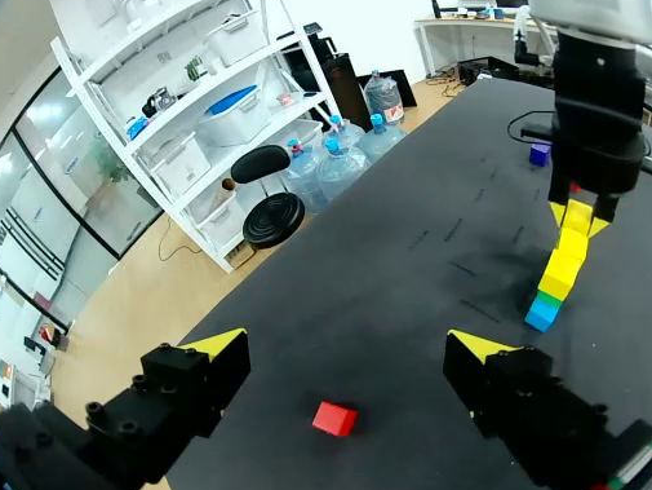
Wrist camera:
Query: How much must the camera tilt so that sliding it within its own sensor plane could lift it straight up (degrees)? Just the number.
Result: 44
